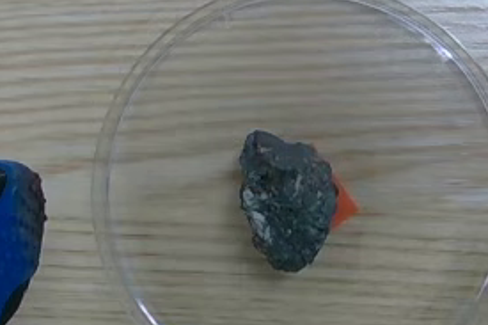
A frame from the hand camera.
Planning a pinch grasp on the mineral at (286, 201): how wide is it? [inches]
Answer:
About 0.8 in
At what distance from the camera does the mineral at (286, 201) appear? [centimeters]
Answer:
About 14.2 cm
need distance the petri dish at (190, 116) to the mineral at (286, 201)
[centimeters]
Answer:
About 3.3 cm
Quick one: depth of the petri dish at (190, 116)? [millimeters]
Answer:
About 159 mm
